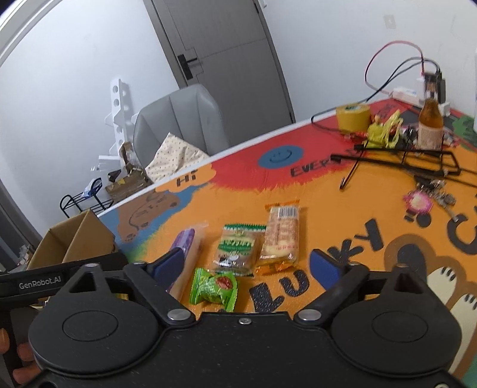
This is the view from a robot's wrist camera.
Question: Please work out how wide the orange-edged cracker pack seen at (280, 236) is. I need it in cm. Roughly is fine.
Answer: About 4 cm across.

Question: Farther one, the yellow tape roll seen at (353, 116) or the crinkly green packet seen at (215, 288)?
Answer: My answer is the yellow tape roll.

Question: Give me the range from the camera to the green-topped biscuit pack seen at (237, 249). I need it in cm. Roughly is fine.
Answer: Looks like 26 cm.

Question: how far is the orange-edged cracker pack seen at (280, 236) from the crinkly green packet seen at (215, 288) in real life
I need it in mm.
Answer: It's about 95 mm.

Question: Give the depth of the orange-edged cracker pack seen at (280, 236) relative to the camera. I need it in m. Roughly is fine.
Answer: 0.25 m.

